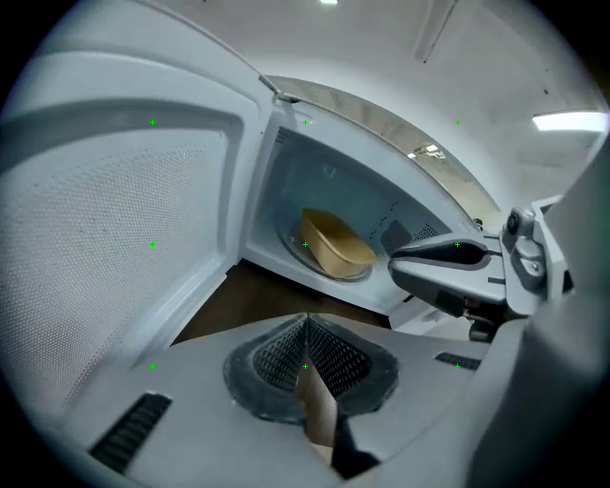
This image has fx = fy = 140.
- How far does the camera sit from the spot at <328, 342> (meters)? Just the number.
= 0.076
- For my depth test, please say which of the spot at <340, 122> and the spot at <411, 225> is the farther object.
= spot at <411, 225>
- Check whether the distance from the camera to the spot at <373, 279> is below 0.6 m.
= yes
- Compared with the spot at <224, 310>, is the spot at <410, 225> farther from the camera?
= yes
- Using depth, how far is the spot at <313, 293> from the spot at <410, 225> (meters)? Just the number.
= 0.247
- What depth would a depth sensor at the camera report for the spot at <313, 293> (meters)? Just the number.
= 0.266
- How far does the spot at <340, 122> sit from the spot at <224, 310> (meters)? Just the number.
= 0.270
